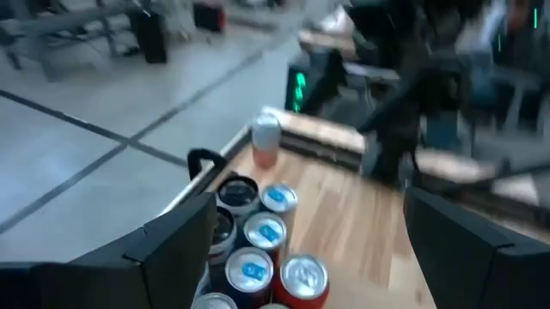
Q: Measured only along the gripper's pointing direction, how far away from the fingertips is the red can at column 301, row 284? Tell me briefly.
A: Still 14.2 centimeters.
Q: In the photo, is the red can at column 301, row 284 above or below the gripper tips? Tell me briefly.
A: The red can at column 301, row 284 appears below the gripper tips in the photo.
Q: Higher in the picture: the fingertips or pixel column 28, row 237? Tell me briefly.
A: In the picture, the fingertips appear higher than pixel column 28, row 237.
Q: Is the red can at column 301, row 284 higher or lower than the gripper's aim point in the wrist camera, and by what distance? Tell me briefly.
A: Moving 18.1 centimeters down aligns it.
